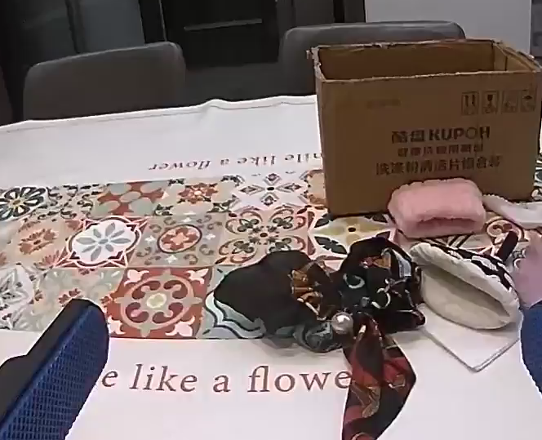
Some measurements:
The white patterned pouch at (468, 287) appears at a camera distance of 37.6 centimetres.
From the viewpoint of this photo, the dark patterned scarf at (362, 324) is 37.1 centimetres away.
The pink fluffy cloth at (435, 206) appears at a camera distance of 46.6 centimetres.
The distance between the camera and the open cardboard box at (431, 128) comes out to 46.9 centimetres.
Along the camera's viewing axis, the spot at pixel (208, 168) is 68.0 centimetres out.
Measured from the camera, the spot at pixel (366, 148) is 48.6 centimetres away.
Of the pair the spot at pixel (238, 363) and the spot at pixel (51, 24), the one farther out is the spot at pixel (51, 24).
